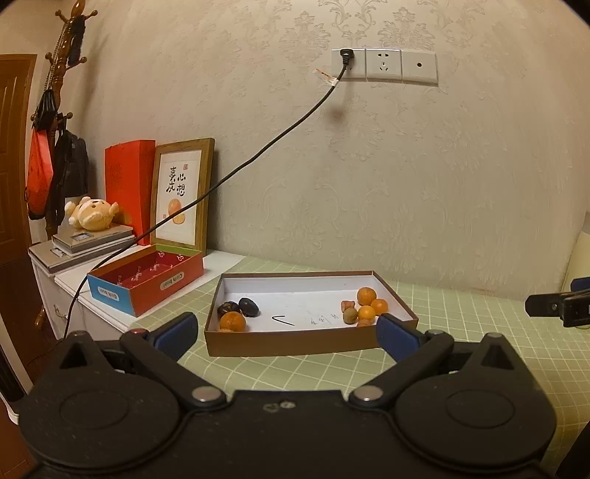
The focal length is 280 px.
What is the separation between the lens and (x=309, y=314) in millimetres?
484

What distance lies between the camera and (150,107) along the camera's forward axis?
0.809m

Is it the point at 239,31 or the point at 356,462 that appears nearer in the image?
the point at 356,462

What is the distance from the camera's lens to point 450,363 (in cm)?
8.1

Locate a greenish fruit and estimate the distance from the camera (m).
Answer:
(349, 315), 0.448 m

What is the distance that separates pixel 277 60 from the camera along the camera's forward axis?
0.597 meters

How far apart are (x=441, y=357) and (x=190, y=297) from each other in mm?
527

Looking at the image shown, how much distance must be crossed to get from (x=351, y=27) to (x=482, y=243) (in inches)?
24.13

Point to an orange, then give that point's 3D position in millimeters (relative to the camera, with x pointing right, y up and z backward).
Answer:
[232,321], at (-87, -108, -404)

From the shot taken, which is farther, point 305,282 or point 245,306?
point 305,282

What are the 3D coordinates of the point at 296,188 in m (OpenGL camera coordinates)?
(0.019, 0.160, -0.685)

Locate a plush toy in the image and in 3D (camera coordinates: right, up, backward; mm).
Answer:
(92, 213), at (-652, 123, -736)

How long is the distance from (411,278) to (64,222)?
1389 millimetres

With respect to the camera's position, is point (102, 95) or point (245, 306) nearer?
point (245, 306)

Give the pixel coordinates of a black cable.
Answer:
(256, 156)

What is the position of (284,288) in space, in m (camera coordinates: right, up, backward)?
(-0.009, -0.077, -0.563)

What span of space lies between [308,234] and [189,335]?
0.597 m

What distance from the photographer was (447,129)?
497 mm

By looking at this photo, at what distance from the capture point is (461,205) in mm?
532

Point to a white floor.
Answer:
(289, 303)

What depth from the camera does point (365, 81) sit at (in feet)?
1.757

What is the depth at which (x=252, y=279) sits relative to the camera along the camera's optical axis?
21.79 inches
